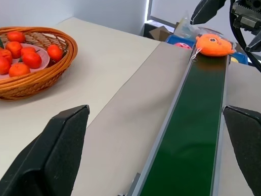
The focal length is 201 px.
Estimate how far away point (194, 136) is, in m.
0.290
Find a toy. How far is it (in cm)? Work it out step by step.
Position in the image: (212, 45)
Endpoints: (195, 44), (232, 44)
Size in the image = 232 − 195 = 37 px
Real size ≈ 9.2 cm
Depth = focal length × real size / size in the image = 201 × 9.2 / 37 = 50.0 cm
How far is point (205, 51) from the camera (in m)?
0.501
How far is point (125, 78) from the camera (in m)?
0.501
